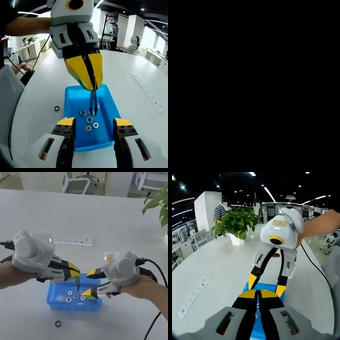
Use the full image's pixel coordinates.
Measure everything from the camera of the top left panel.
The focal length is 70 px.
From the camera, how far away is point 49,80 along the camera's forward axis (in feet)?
1.029

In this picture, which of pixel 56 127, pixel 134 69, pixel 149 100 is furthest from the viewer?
pixel 134 69

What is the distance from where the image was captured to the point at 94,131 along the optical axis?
15.8 cm

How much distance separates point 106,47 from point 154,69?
1867 mm

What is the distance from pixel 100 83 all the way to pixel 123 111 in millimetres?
171

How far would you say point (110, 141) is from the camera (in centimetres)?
13.2

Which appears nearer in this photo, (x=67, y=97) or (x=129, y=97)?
(x=67, y=97)

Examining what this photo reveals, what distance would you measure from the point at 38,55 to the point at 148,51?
185.02 inches

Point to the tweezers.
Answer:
(93, 101)

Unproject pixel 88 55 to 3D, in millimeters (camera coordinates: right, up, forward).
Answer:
(6, 40, 97)

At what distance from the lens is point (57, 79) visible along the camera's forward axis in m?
0.324

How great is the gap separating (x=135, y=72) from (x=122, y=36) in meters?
4.285

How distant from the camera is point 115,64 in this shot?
1.489 feet

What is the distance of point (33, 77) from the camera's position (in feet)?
1.118

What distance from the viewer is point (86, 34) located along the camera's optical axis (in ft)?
0.342

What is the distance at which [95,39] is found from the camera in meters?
0.106

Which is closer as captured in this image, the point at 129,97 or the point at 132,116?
the point at 132,116

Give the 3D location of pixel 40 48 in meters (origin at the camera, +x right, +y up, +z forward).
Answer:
(-2.464, 1.910, 3.252)
